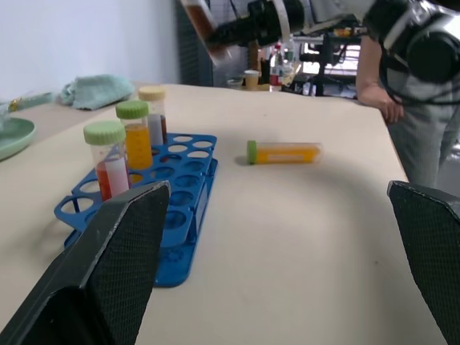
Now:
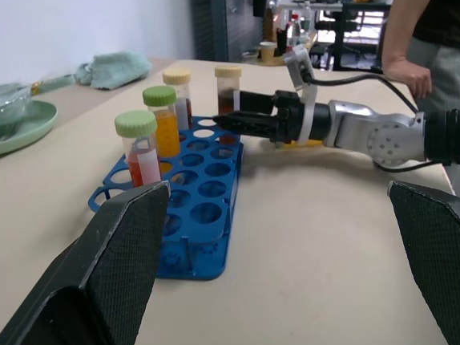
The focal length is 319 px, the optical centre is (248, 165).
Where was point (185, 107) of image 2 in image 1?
[159, 123]
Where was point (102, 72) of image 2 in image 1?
[85, 93]
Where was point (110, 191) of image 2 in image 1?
[79, 200]
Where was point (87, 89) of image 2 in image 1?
[68, 109]
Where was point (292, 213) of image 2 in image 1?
[260, 225]
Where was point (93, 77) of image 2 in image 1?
[75, 98]
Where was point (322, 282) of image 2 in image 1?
[284, 288]
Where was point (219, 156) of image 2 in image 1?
[190, 168]
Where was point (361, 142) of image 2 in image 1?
moved
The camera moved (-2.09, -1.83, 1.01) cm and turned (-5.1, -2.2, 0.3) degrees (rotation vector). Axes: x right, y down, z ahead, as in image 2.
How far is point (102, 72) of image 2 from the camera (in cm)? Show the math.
Match in image 1: (85, 93)
Lens distortion: small
Without the rotation = (85, 93) rotated by (5.1, 2.2, -0.3) degrees = (96, 65)
Disparity in y = 65 − 72 = -7 px, too small to triangulate
Depth ≈ 74.5 cm
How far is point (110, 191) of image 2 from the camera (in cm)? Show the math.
Match in image 1: (79, 200)
Lens distortion: small
Without the rotation = (79, 200) rotated by (5.1, 2.2, -0.3) degrees = (95, 172)
Disparity in y = 172 − 191 = -19 px
Pixels from centre = 172 − 165 = 7 px
Depth = (focal length × move down − pixels from centre × move ahead) ÷ disparity = (319 × (-1.83) − 7 × 1.01) ÷ (-19) = (-583.77 − 7.07) ÷ (-19) = -590.84 ÷ (-19) = 31.1 cm
